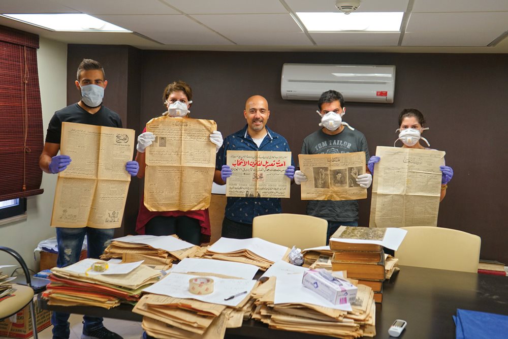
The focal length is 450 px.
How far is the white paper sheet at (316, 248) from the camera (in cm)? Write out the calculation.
Edge pixels: (301, 251), (330, 248)
Actual size ≈ 13.6 cm
Size in pixels = √((330 − 301)² + (251 − 248)²) = 29 px
Depth = focal length × actual size ÷ size in pixels = 450 × 13.6 ÷ 29 = 211.0 cm
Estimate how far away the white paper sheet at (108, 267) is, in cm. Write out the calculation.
Edge pixels: (69, 266), (136, 268)
Actual size ≈ 26.9 cm
Size in pixels = √((136 − 69)² + (268 − 266)²) = 67 px
Depth = focal length × actual size ÷ size in pixels = 450 × 26.9 ÷ 67 = 180.7 cm
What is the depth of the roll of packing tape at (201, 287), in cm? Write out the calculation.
Edge pixels: (188, 285), (213, 285)
Actual size ≈ 9.1 cm
Size in pixels = 213 − 188 = 25 px
Depth = focal length × actual size ÷ size in pixels = 450 × 9.1 ÷ 25 = 163.8 cm
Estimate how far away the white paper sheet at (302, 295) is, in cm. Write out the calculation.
Edge pixels: (273, 298), (351, 306)
Actual size ≈ 27.7 cm
Size in pixels = √((351 − 273)² + (306 − 298)²) = 78 px
Depth = focal length × actual size ÷ size in pixels = 450 × 27.7 ÷ 78 = 159.8 cm
